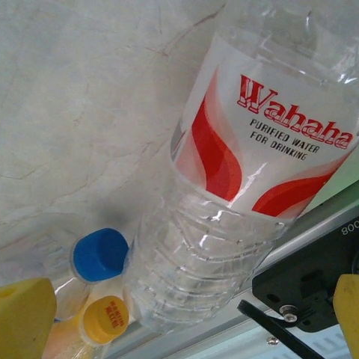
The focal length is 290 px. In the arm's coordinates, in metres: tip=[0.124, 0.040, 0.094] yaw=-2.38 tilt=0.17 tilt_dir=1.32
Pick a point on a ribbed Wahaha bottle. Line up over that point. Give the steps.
Ribbed Wahaha bottle: pixel (252, 172)
Going straight down, the gripper lands at: (203, 233)
Error right in the picture ≈ 0.016 m
Error up in the picture ≈ 0.030 m
Picture right, in the arm's axes = (cos(yaw), sin(yaw)) = (cos(-2.38), sin(-2.38)) = (-0.724, -0.690)
Picture up, in the arm's axes = (-sin(yaw), cos(yaw)) = (0.690, -0.724)
Move = error right × picture right + error up × picture up = 0.016 × (-0.724, -0.690) + 0.030 × (0.690, -0.724) = (0.009, -0.033) m
Target = tip + move = (0.124, 0.040) + (0.009, -0.033) = (0.133, 0.007) m
Distance to move = √(0.009² + (-0.033)²) = 0.034 m
Lined up to begin with (within 0.02 m)? 0.034 ≥ 0.02, so no
